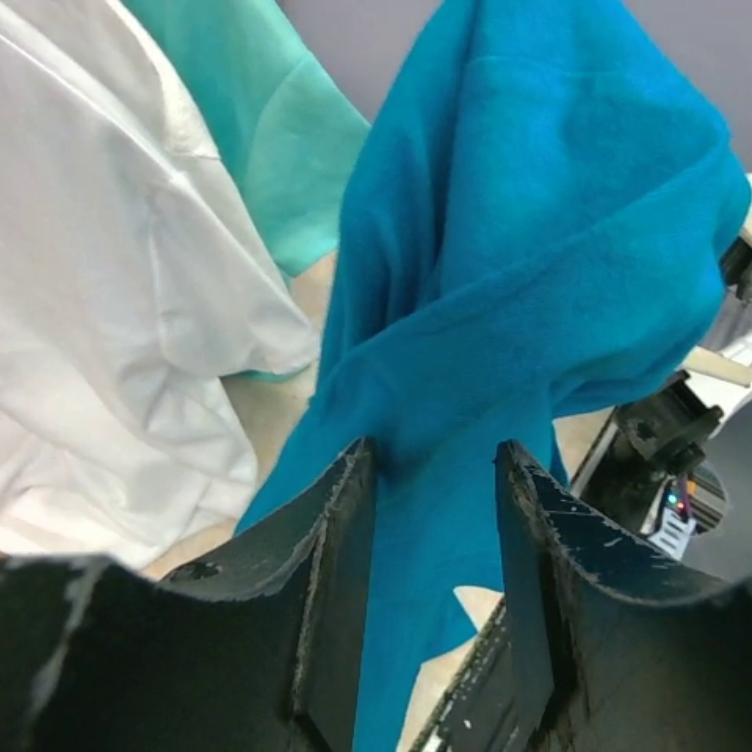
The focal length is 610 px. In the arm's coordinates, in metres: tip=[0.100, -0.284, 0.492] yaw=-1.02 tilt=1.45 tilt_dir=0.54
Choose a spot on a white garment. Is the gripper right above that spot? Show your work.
White garment: pixel (104, 281)
Spot straight below the gripper: (436, 467)
Gap right in the image ≈ -0.191 m
Gap up in the image ≈ 0.182 m
Image right, in the arm's axes = (cos(yaw), sin(yaw)) = (cos(-1.02), sin(-1.02)) = (0.523, -0.852)
Image up, in the arm's axes = (-sin(yaw), cos(yaw)) = (0.852, 0.523)
Move = gap right × image right + gap up × image up = -0.191 × (0.523, -0.852) + 0.182 × (0.852, 0.523) = (0.055, 0.258) m
Goal = tip + move = (0.100, -0.284) + (0.055, 0.258) = (0.155, -0.026) m
Distance to move = √(0.055² + 0.258²) = 0.264 m
Lined up (within 0.02 m)? 0.264 ≥ 0.02, so no
